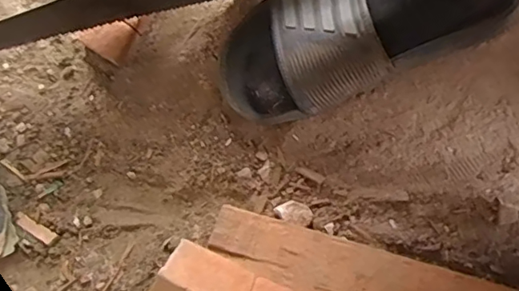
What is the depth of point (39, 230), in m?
0.438
